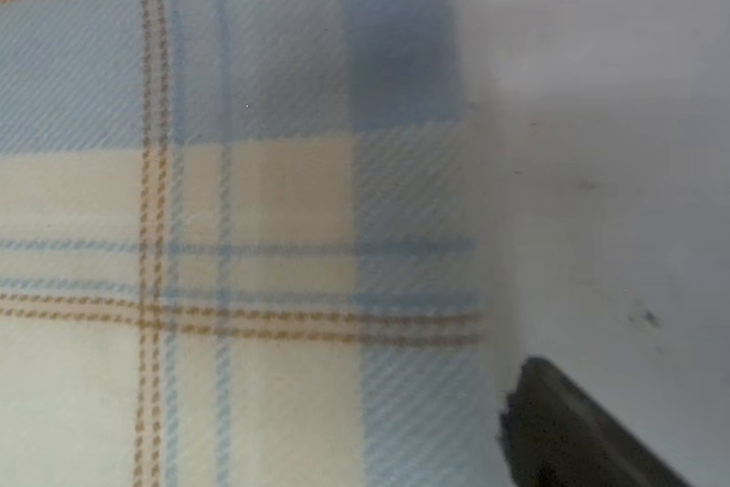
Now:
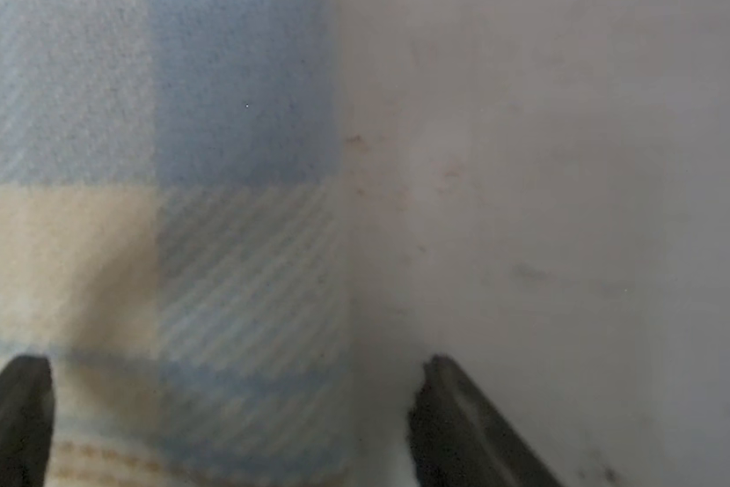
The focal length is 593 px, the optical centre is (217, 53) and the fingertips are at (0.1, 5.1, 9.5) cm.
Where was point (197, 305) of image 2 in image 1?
[381, 201]
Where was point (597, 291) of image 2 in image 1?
[632, 193]
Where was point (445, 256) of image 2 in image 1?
[533, 176]
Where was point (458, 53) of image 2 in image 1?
[536, 51]
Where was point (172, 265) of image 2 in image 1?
[362, 179]
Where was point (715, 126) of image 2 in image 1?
[698, 90]
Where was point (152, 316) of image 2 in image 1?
[349, 214]
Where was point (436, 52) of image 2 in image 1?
[522, 51]
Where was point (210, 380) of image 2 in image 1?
[392, 248]
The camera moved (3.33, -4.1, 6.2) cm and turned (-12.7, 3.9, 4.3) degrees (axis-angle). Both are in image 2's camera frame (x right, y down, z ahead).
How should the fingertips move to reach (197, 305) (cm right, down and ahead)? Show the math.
In image 1: (381, 201)
Lens distortion: small
With the camera's turn undone = (381, 201) rotated by (12.7, -3.9, -4.3) degrees = (340, 55)
Disparity in y = 55 - 305 = -250 px
Pixels from centre = 55 - 53 = 2 px
Depth = (focal length · move down - pixels from centre · move ahead) / disparity = (593 · (-4.1) - 2 · 6.2) / (-250) = (-2431.3 - 12.4) / (-250) = -2443.7 / (-250) = 9.8 cm
Right of the camera ≈ -0.3 cm
Down from the camera ≈ 3.9 cm
From the fingertips = (right, down, depth) - fingertips = (-0.3, 3.9, 9.8) - (0.1, 5.1, 9.5) = (-0.4, -1.2, 0.3) cm
Would the fingertips close on that exact spot? maybe
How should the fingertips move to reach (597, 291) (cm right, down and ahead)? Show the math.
In image 1: (632, 193)
Lens distortion: small
With the camera's turn undone = (632, 193) rotated by (12.7, -3.9, -4.3) degrees = (571, 28)
Disparity in y = 28 - 291 = -263 px
Pixels from centre = 28 - 53 = -25 px
Depth = (focal length · move down - pixels from centre · move ahead) / disparity = (593 · (-4.1) - (-25) · 6.2) / (-263) = (-2431.3 - (-155)) / (-263) = -2276.3 / (-263) = 8.7 cm
Right of the camera ≈ 5.5 cm
Down from the camera ≈ 3.2 cm
From the fingertips = (right, down, depth) - fingertips = (5.5, 3.2, 8.7) - (0.1, 5.1, 9.5) = (5.4, -1.9, -0.8) cm
Would the fingertips close on that exact spot? no
